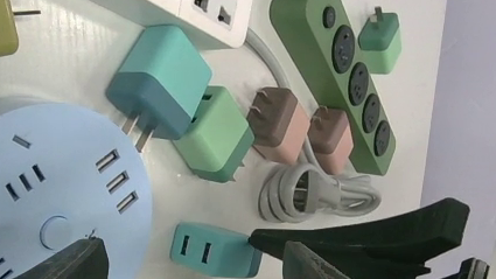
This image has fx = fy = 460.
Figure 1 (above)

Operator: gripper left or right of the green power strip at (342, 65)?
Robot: left
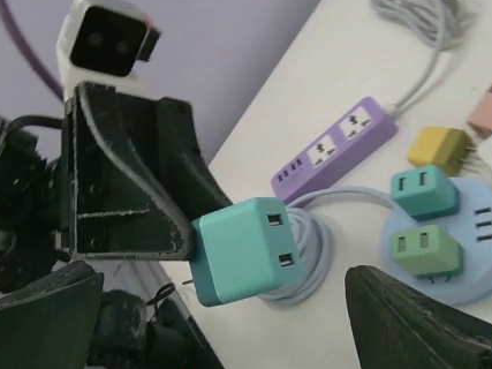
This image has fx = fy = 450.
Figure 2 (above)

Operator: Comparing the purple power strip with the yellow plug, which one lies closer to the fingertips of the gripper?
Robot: yellow plug
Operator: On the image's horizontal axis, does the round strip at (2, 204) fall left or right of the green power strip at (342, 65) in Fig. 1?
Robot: left
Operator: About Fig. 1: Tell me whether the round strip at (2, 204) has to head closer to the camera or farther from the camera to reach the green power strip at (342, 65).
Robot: farther
